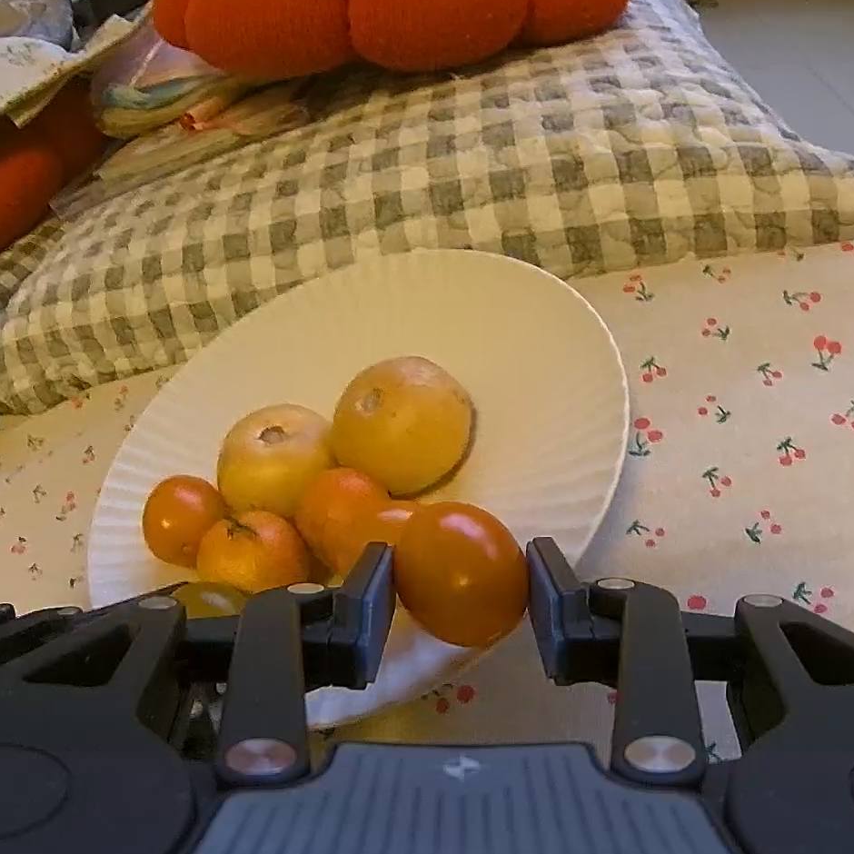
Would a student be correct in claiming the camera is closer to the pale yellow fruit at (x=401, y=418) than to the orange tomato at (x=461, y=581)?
no
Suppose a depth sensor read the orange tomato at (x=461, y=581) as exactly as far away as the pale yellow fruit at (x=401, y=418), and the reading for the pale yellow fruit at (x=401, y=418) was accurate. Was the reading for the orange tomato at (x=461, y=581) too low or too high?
too high
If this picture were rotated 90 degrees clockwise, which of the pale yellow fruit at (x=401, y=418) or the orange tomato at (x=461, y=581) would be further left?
the orange tomato
